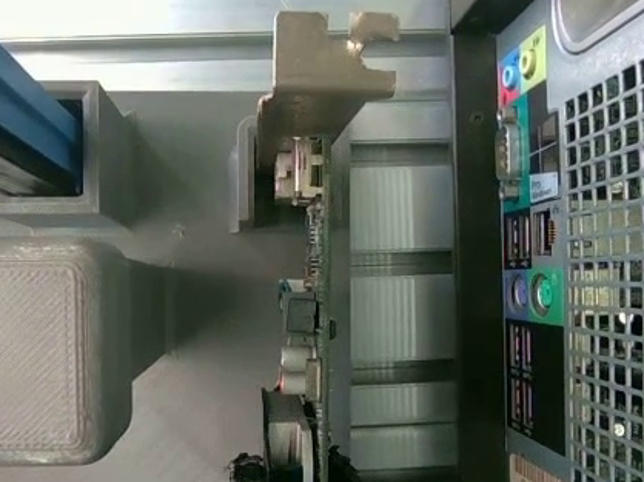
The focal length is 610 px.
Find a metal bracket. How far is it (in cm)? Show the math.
Location: (322, 80)
Edge pixels: (273, 90), (395, 90)
Apparent size = 395 - 273 = 122 px
Real size ≈ 1.8 cm
Distance = focal length × real size / apparent size = 610 × 1.8 / 122 = 9.0 cm
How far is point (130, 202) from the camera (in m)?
0.20
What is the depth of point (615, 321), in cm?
14.5
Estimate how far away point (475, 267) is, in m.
0.20
